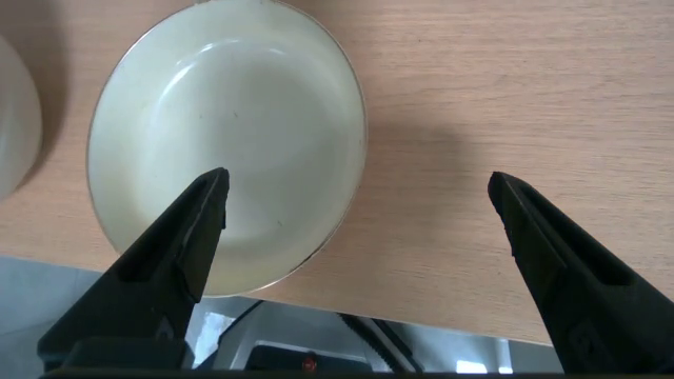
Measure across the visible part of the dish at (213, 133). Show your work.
True size ~ 14.0 cm
Edge pixels: (108, 82), (350, 201)
Size in pixels = sqrt((350 - 108)**2 + (201 - 82)**2) = 270 px
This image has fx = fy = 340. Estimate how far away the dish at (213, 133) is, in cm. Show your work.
Depth = focal length * true size / size in pixels = 340 * 14.0 / 270 = 17.6 cm
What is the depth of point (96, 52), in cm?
21.4
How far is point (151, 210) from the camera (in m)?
0.18
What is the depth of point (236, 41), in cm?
19.6
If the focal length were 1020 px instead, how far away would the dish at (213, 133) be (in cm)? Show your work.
Depth = focal length * true size / size in pixels = 1020 * 14.0 / 270 = 52.9 cm
